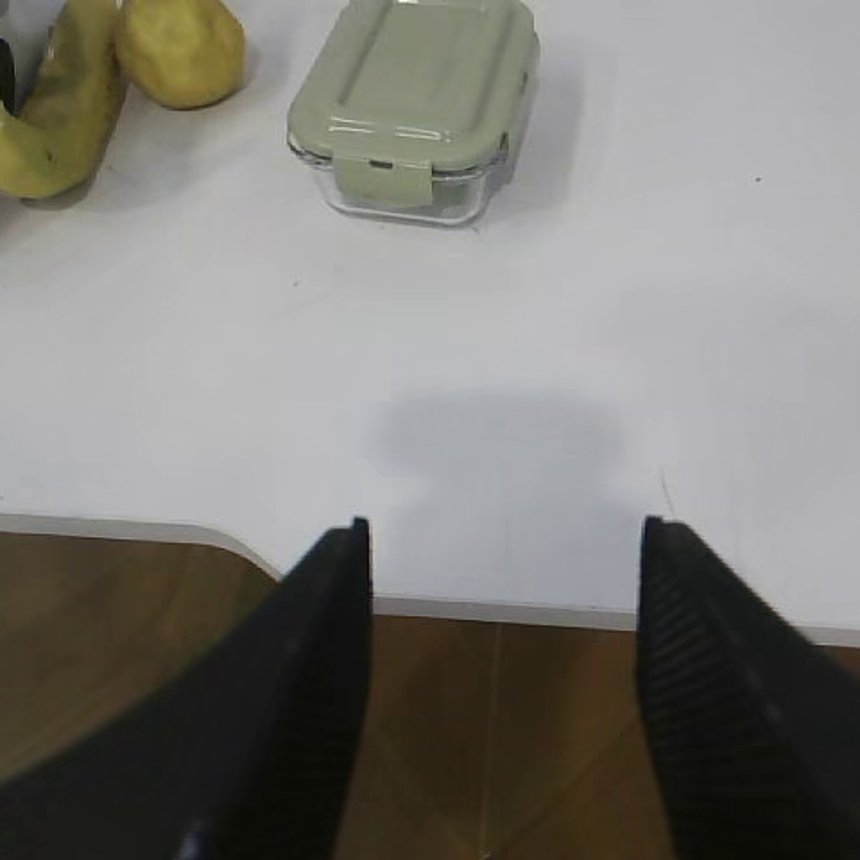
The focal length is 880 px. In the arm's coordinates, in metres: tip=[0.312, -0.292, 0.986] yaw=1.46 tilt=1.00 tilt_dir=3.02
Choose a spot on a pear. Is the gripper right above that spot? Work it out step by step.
Pear: pixel (180, 49)
Where the gripper would land: (487, 807)
Error right in the picture ≈ -0.158 m
Error up in the picture ≈ 0.362 m
Picture right, in the arm's axes = (cos(yaw), sin(yaw)) = (cos(1.46), sin(1.46)) = (0.111, 0.994)
Picture up, in the arm's axes = (-sin(yaw), cos(yaw)) = (-0.994, 0.111)
Move = error right · picture right + error up · picture up = -0.158 · (0.111, 0.994) + 0.362 · (-0.994, 0.111) = (-0.377, -0.117) m
Goal = tip + move = (0.312, -0.292) + (-0.377, -0.117) = (-0.065, -0.409) m
Length of the move = √((-0.377)² + (-0.117)²) = 0.395 m
Lined up (within 0.02 m)? 0.395 ≥ 0.02, so no
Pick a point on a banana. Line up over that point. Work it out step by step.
Banana: pixel (33, 156)
Where the gripper would land: (487, 807)
Error right in the picture ≈ -0.204 m
Error up in the picture ≈ 0.268 m
Picture right, in the arm's axes = (cos(yaw), sin(yaw)) = (cos(1.46), sin(1.46)) = (0.111, 0.994)
Picture up, in the arm's axes = (-sin(yaw), cos(yaw)) = (-0.994, 0.111)
Move = error right · picture right + error up · picture up = -0.204 · (0.111, 0.994) + 0.268 · (-0.994, 0.111) = (-0.289, -0.173) m
Goal = tip + move = (0.312, -0.292) + (-0.289, -0.173) = (0.023, -0.465) m
Length of the move = √((-0.289)² + (-0.173)²) = 0.337 m
Lined up before the move (within 0.02 m)? 0.337 ≥ 0.02, so no
